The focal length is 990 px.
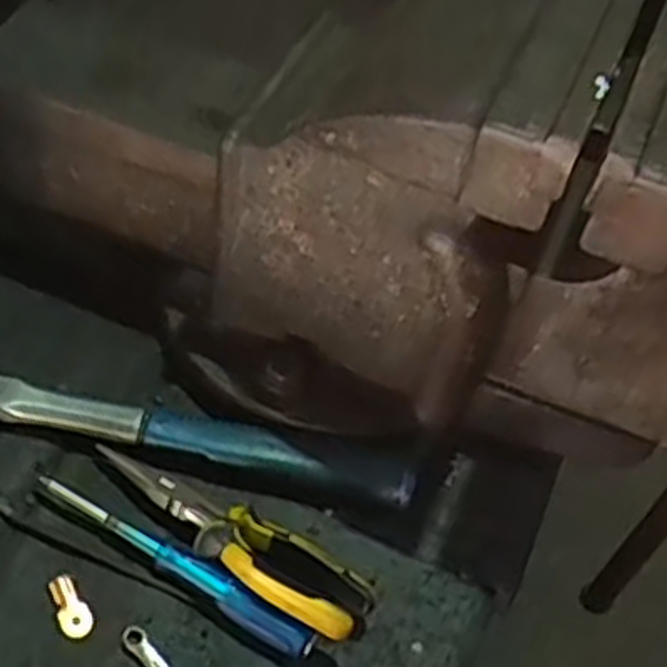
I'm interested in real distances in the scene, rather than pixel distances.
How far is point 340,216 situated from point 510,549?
0.23 m

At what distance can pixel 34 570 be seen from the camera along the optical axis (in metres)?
0.58

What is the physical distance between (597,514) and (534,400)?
888 mm

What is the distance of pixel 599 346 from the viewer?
0.61 m

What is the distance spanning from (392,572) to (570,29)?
1.057 ft

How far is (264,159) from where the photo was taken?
0.57 meters

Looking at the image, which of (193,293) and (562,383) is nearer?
(562,383)

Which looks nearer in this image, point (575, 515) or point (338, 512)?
point (338, 512)

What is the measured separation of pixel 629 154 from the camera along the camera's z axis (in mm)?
462

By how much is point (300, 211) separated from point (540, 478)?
0.823 ft

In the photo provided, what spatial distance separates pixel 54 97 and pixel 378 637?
397 mm

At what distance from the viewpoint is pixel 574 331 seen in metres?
0.61

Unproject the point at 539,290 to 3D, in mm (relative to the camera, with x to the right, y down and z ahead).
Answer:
(116, -24, 592)

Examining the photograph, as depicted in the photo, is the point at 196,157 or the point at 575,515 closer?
the point at 196,157

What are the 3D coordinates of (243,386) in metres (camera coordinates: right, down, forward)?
(-0.060, 0.036, 0.657)

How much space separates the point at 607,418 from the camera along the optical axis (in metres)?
0.64

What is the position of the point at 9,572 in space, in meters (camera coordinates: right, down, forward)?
(-0.196, 0.145, 0.573)

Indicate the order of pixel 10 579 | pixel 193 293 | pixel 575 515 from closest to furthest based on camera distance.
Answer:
pixel 10 579
pixel 193 293
pixel 575 515

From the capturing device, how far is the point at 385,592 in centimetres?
60.4

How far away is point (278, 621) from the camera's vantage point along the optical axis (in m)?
0.56

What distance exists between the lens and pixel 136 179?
658 mm

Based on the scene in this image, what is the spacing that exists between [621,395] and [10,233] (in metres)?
0.45

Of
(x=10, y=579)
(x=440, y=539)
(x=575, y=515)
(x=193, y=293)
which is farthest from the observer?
(x=575, y=515)
